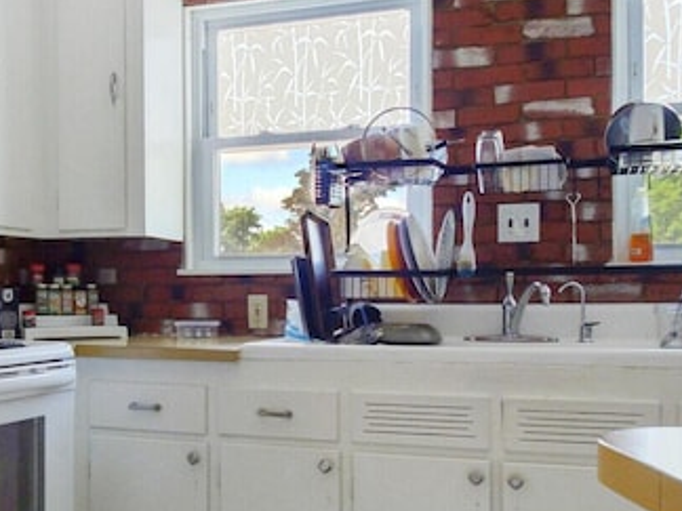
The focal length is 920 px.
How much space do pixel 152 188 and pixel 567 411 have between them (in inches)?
58.8

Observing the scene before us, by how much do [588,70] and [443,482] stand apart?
1.38 metres

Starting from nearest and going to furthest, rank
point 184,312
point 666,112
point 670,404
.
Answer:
point 670,404 → point 666,112 → point 184,312

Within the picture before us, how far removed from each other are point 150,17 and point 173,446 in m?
1.42

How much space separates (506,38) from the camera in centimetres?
304

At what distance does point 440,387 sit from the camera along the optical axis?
95.1 inches

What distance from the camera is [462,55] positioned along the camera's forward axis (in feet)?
10.1

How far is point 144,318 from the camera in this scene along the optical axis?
3298mm

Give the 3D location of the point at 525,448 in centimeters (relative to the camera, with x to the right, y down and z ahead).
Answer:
(45, 48, 234)

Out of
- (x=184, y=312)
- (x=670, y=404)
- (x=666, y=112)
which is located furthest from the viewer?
(x=184, y=312)

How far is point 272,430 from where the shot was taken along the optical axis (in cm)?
251

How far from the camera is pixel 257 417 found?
2.52m

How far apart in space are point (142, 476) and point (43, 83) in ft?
4.47

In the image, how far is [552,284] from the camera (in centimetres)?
294

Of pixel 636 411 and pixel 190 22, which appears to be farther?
pixel 190 22

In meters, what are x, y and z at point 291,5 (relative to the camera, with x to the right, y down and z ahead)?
(-0.18, -0.87, 3.29)

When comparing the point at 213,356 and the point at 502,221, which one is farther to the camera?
the point at 502,221

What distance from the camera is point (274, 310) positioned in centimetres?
317

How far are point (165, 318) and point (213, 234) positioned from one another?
352 millimetres

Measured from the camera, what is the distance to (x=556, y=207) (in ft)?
9.74

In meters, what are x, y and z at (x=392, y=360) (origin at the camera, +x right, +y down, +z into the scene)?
(0.13, 0.28, 2.44)

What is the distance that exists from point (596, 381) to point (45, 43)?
204 centimetres
